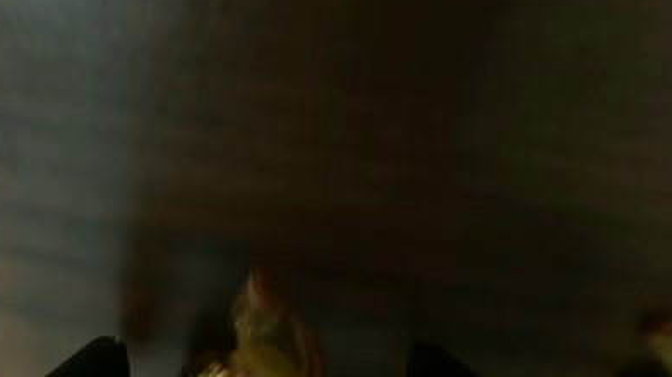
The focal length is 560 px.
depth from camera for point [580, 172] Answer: Point [580, 172] is at a depth of 0.093 meters.
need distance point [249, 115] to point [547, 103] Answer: Between point [249, 115] and point [547, 103], the distance is 0.045 meters.
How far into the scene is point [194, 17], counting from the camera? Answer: Point [194, 17] appears at a camera distance of 0.076 meters.
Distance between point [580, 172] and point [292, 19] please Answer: Taking depth into account, point [580, 172] and point [292, 19] are 0.051 meters apart.
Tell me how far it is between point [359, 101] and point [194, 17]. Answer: The actual distance between point [359, 101] and point [194, 17] is close to 0.027 meters.
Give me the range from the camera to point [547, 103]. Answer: The distance from the camera to point [547, 103] is 0.087 meters.
